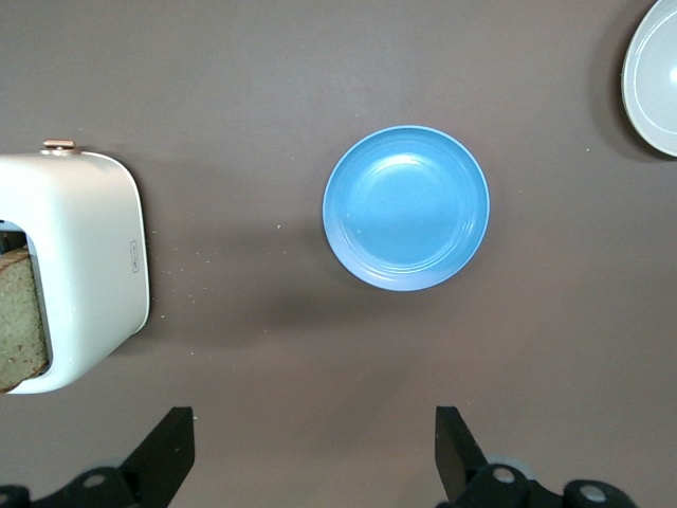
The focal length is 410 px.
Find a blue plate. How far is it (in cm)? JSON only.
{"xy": [405, 211], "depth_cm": 50.5}
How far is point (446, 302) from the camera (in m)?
0.543
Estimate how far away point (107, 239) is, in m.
0.419
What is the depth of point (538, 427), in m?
0.595
